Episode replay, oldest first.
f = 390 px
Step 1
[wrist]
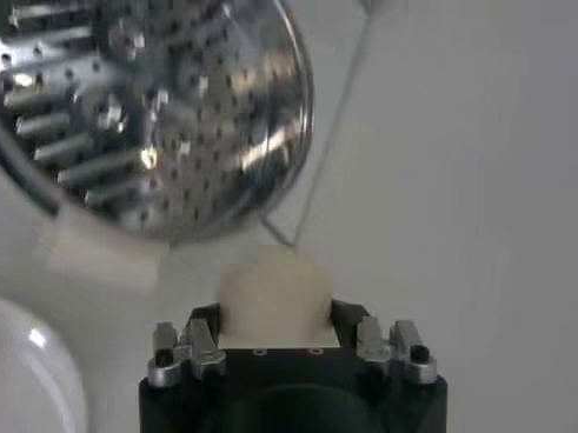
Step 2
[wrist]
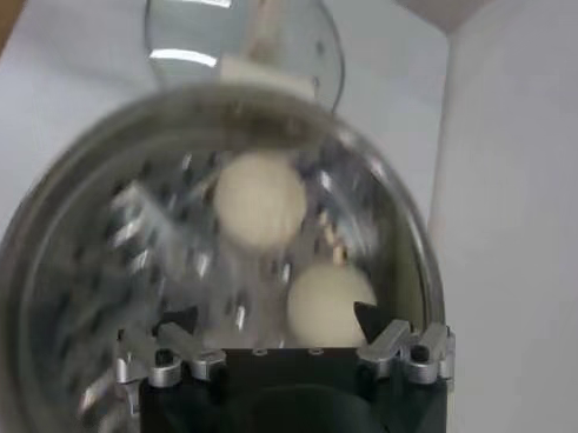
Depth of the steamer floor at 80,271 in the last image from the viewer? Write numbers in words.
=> Two hundred fifty-eight millimetres.
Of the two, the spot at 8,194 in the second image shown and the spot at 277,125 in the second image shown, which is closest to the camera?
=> The spot at 277,125 in the second image shown.
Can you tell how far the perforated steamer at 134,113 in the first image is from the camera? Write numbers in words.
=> Three hundred fifty-seven millimetres.
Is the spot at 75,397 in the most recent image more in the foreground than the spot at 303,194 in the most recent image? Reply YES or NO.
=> YES.
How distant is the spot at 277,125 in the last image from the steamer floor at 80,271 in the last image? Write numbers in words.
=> One hundred seventy-nine millimetres.
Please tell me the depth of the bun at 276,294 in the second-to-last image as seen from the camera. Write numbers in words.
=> Two hundred twenty-eight millimetres.
